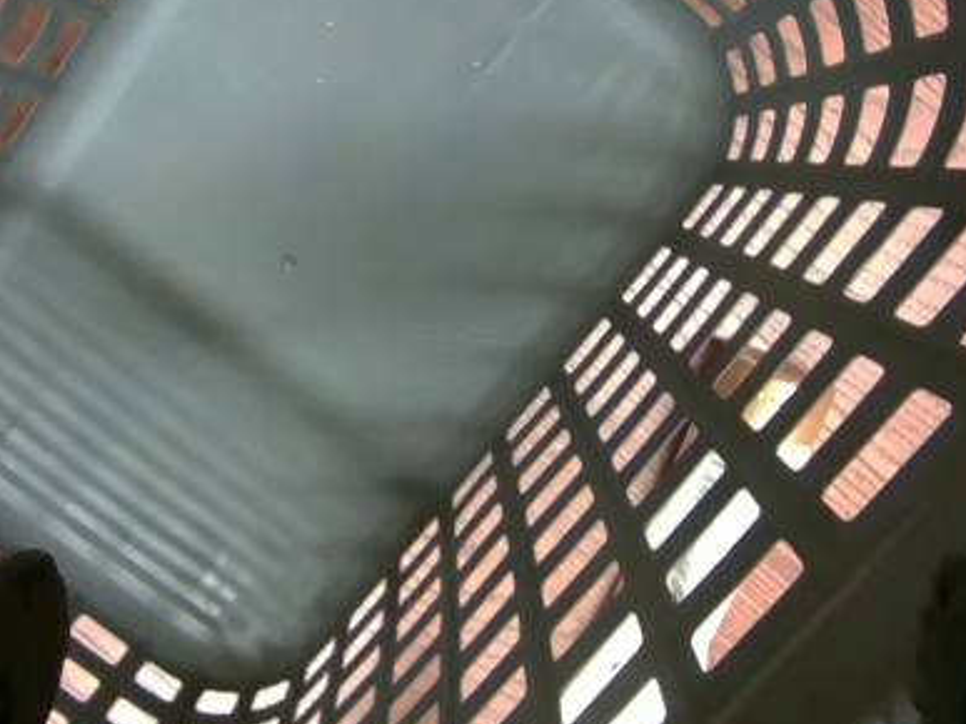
### Robot self-check: advance 3.8 inches in gripper direction; still short of the grey basket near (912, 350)? Yes or no?
no

### So is the grey basket left of the fingers, or right of them?
The grey basket? right.

